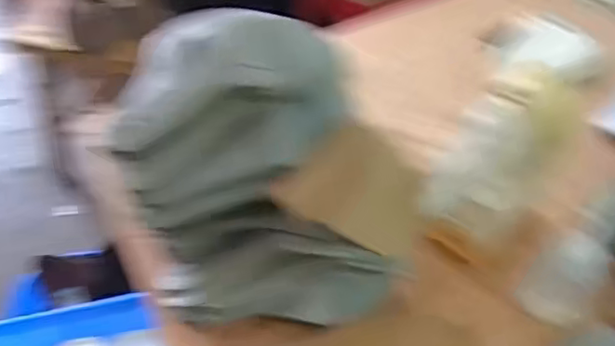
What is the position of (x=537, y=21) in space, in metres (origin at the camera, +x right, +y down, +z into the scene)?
(0.348, -0.227, 1.004)

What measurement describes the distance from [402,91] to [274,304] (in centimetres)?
42.8

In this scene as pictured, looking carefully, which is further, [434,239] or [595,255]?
[434,239]

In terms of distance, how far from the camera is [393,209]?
0.632 meters

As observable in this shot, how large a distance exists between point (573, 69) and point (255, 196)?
1.904 feet

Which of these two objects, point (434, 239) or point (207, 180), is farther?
point (434, 239)

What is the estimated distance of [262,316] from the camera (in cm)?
61.8

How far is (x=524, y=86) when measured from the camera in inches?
24.76

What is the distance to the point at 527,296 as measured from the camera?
726mm

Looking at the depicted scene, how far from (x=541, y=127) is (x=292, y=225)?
26.8cm

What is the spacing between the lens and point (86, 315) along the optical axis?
1.153m

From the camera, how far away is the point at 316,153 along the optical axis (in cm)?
63.1

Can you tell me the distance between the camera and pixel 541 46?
979mm

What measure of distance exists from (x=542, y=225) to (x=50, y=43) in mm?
1106

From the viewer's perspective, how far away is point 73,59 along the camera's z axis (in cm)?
139.7

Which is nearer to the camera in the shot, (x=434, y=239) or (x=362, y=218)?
(x=362, y=218)

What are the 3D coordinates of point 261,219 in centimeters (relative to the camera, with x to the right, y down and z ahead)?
(-4.9, 5.0, 63.7)

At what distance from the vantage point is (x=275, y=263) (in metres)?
0.626

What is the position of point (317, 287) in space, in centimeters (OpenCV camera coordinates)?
(0.9, 11.7, 62.2)

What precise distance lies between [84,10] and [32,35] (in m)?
0.154
